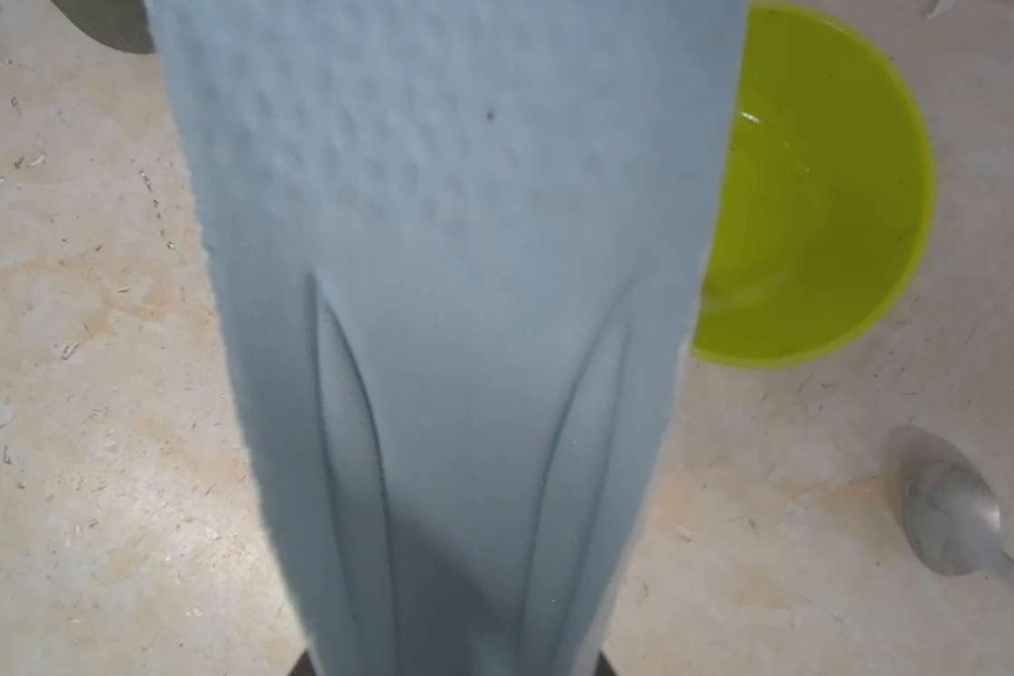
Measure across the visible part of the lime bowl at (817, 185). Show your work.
True size ≈ 10.2 cm
Edges: (799, 363), (856, 31)
Apparent size = √((856 - 799)² + (363 - 31)²) = 337 px
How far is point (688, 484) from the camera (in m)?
0.24
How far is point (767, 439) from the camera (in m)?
0.24
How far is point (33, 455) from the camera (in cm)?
25.9
